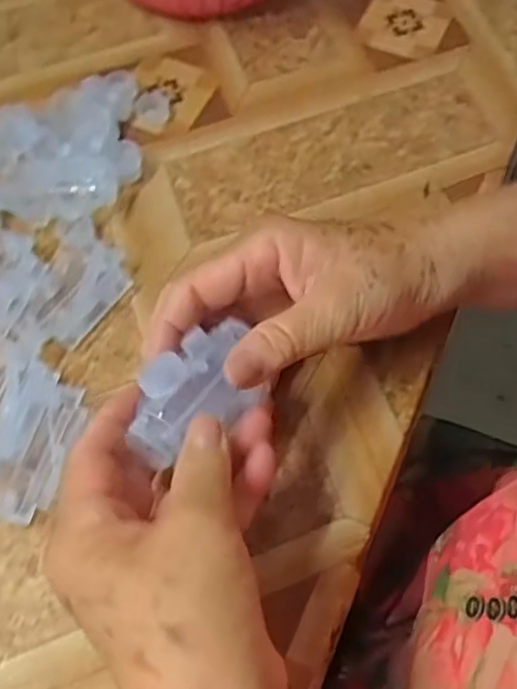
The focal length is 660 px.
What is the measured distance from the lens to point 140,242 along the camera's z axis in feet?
1.29

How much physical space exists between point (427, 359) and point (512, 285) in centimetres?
5.5

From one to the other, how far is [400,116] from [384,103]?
15 millimetres

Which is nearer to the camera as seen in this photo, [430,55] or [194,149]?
[194,149]

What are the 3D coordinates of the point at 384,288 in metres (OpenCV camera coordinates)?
(0.054, -0.021, 0.283)

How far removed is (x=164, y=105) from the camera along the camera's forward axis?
0.46m

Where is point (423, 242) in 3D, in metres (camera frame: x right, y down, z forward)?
(0.074, -0.043, 0.301)

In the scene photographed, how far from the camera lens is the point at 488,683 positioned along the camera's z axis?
0.822 feet

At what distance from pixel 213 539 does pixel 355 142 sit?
1.027ft

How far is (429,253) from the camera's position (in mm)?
300

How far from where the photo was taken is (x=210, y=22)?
50.9 centimetres

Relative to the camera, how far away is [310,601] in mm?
282

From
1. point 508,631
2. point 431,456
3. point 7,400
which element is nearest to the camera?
point 508,631

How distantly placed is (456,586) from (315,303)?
158 millimetres

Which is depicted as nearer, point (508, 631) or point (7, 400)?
point (508, 631)

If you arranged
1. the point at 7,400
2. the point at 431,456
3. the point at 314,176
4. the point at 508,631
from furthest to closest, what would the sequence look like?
1. the point at 431,456
2. the point at 314,176
3. the point at 7,400
4. the point at 508,631

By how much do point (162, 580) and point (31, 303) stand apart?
21.6 centimetres

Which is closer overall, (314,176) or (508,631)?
(508,631)

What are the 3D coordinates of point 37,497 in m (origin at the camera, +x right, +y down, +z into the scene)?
(-0.102, 0.073, 0.302)

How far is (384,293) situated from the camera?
0.28m

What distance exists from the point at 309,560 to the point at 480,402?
0.98m

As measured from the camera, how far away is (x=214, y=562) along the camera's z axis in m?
0.20

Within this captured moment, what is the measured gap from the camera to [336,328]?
27.8 centimetres
